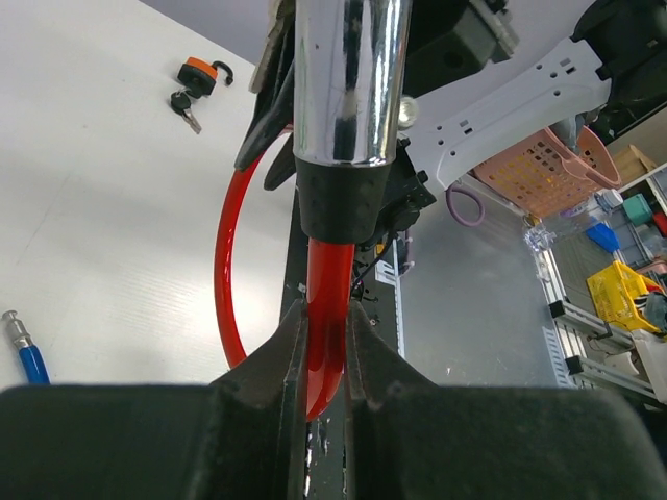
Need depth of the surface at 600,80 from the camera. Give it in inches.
14.5in

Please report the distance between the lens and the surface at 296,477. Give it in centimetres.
6.8cm

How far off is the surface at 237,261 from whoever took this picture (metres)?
0.449m

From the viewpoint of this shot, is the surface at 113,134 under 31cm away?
no

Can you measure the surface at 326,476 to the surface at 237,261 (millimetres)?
237mm

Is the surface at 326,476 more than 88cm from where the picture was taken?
no

